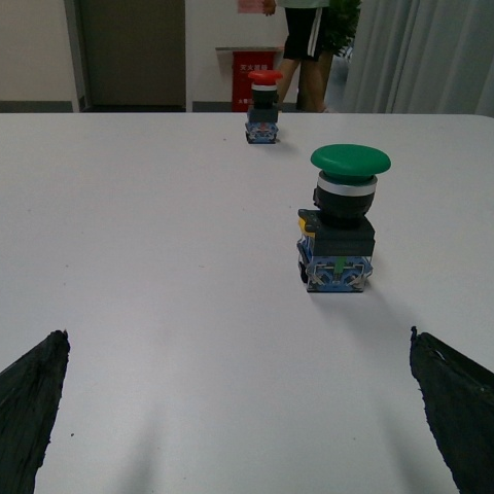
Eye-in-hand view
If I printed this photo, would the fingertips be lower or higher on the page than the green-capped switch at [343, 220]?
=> lower
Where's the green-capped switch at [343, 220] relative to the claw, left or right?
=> right
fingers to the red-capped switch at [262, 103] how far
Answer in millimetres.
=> 413 millimetres
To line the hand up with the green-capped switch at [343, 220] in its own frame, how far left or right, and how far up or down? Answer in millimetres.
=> right by 69 millimetres, down by 26 millimetres
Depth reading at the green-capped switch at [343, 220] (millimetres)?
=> 220 millimetres
